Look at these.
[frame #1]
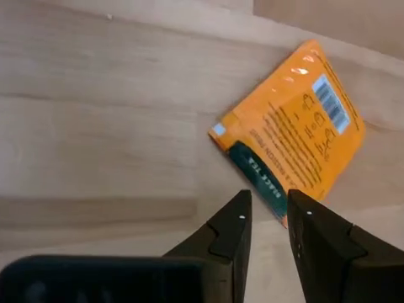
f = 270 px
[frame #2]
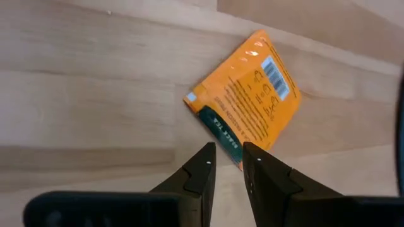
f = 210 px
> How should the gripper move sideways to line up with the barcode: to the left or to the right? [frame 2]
right
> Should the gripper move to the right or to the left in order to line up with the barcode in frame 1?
right
